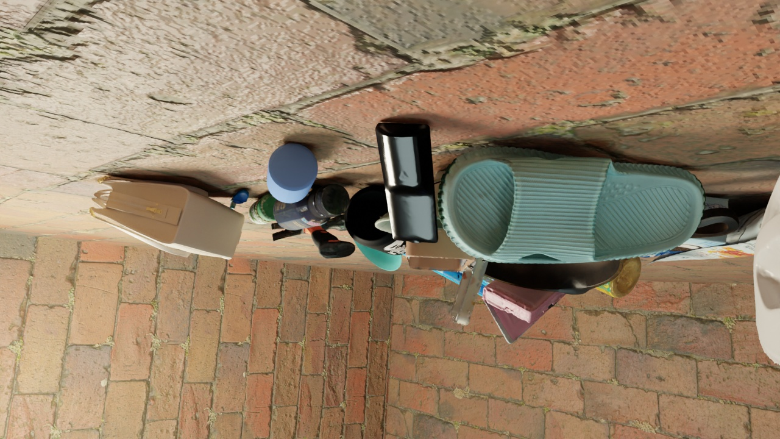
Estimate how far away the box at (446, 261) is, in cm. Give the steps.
Endpoints: (407, 241), (470, 318)
Physical size ≈ 11.8 cm
Size in the image = √((470 - 407)² + (318 - 241)²) = 99 px
Focal length ≈ 560 px
Distance = focal length × physical size / size in the image = 560 × 11.8 / 99 = 66.7 cm
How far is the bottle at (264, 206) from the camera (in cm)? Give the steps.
Endpoints: (266, 193), (266, 224)
Physical size ≈ 4.8 cm
Size in the image = 224 - 193 = 31 px
Distance = focal length × physical size / size in the image = 560 × 4.8 / 31 = 86.7 cm
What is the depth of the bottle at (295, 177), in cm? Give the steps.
Endpoints: (292, 143), (292, 203)
Physical size ≈ 6.4 cm
Size in the image = 203 - 143 = 60 px
Distance = focal length × physical size / size in the image = 560 × 6.4 / 60 = 59.7 cm
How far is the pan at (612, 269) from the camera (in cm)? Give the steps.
Endpoints: (485, 275), (735, 214)
Physical size ≈ 31.9 cm
Size in the image = √((735 - 485)² + (275 - 214)²) = 257 px
Distance = focal length × physical size / size in the image = 560 × 31.9 / 257 = 69.5 cm
